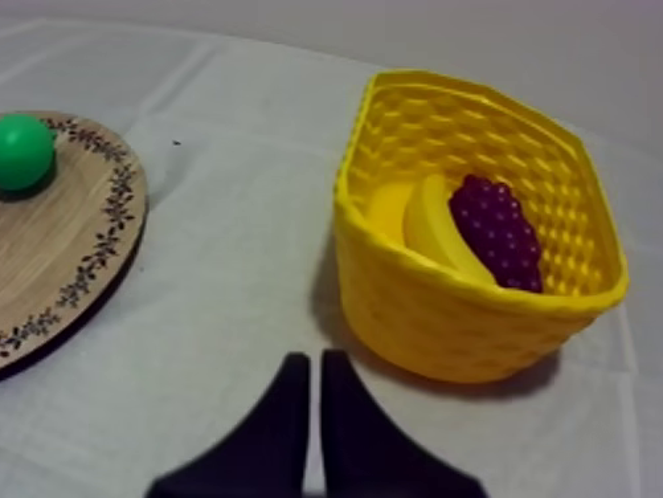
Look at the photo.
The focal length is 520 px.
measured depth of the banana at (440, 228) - 364mm
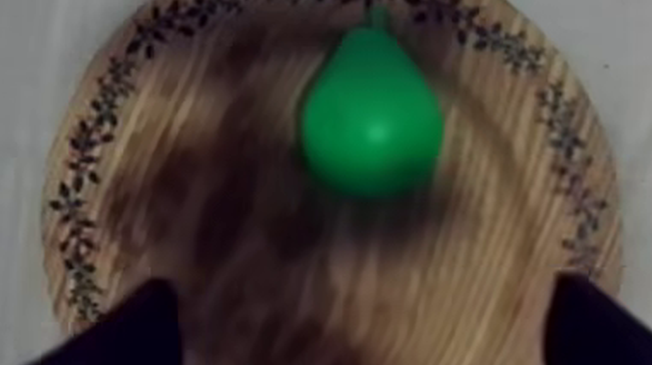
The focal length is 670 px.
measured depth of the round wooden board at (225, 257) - 341mm
